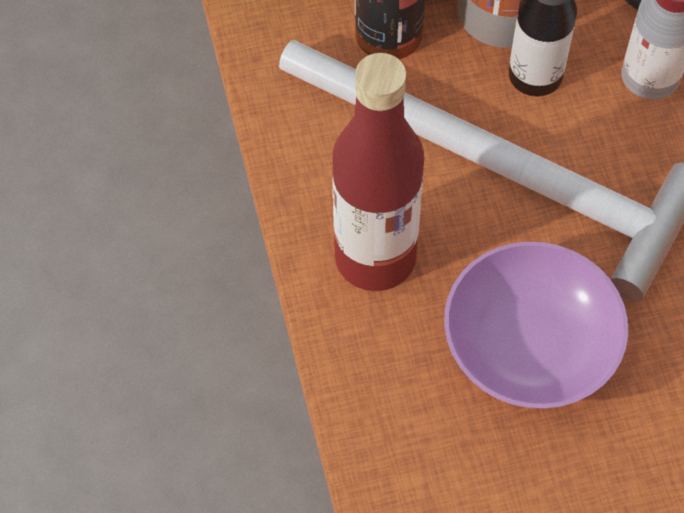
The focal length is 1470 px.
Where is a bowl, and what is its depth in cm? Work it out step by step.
Pixel: (536, 325)
Edge pixels: (445, 325), (627, 325)
Apparent size = 627 - 445 = 182 px
Physical size ≈ 12.6 cm
Depth = focal length · physical size / apparent size = 1470 · 12.6 / 182 = 101.8 cm
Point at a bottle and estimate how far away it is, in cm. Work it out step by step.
Pixel: (377, 181)
Edge pixels: (333, 172), (422, 172)
Apparent size = 422 - 333 = 89 px
Physical size ≈ 5.8 cm
Depth = focal length · physical size / apparent size = 1470 · 5.8 / 89 = 95.8 cm
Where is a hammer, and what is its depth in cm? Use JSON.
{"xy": [528, 172], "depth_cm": 108.7}
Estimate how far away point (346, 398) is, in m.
1.029
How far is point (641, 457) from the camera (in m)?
1.007
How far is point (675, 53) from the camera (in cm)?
109.0
